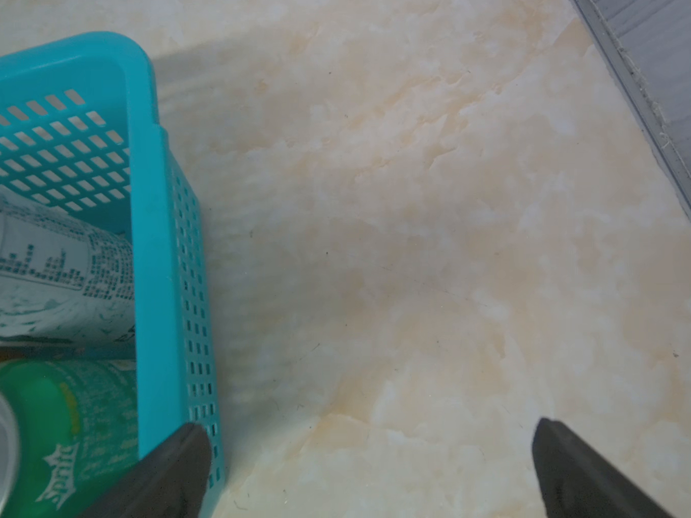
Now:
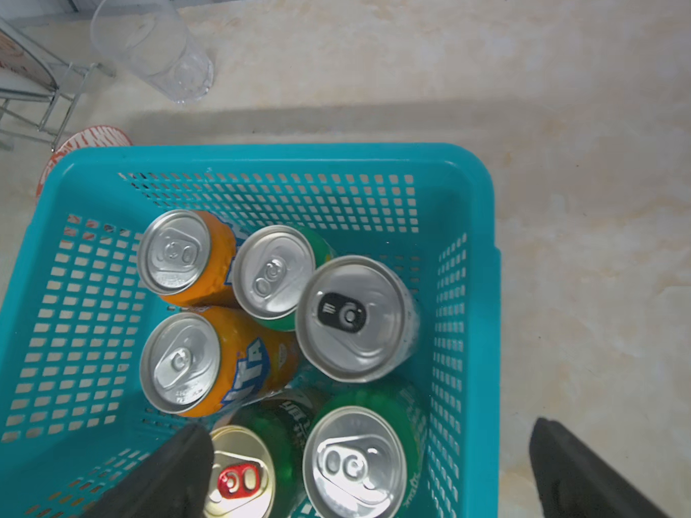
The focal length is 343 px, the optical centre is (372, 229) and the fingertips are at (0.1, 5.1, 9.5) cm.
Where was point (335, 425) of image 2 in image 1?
out of view
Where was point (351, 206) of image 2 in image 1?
[48, 168]
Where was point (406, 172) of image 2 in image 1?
[62, 86]
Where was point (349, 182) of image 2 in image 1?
[5, 126]
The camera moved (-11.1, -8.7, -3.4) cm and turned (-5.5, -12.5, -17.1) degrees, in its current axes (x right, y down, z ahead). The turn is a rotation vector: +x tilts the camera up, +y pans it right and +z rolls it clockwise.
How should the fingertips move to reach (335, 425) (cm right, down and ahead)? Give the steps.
Same point in image 1: out of view, so can't triangulate
Depth ~ 17.9 cm
Right of the camera ~ -1.9 cm
Down from the camera ~ 9.5 cm
Offset = (right, down, depth) - fingertips = (-1.9, 9.5, 17.9) - (0.1, 5.1, 9.5) = (-2.0, 4.4, 8.4) cm
Between the fingers? no
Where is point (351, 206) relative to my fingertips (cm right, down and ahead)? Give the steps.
Same point in image 1: (48, 168)
Lens distortion: small
Without the rotation = (48, 168) rotated by (5.5, 12.5, 17.1) degrees = (190, 73)
Disparity in x = 190 - 351 = -161 px
Pixels from centre = 190 - 372 = -182 px
Depth = (focal length * move right - pixels from centre * move ahead) / disparity = (343 * (-11.1) - (-182) * (-3.4)) / (-161) = (-3807.3 - 618.8) / (-161) = -4426.1 / (-161) = 27.5 cm
Right of the camera = (x - centre x) * depth / focal length = (351 - 372) * 27.5 / 343 = -1.7 cm
Down from the camera = (y - centre y) * depth / focal length = (206 - 229) * 27.5 / 343 = -1.8 cm
Offset = (right, down, depth) - fingertips = (-1.7, -1.8, 27.5) - (0.1, 5.1, 9.5) = (-1.8, -6.9, 18.0) cm
Between the fingers? no
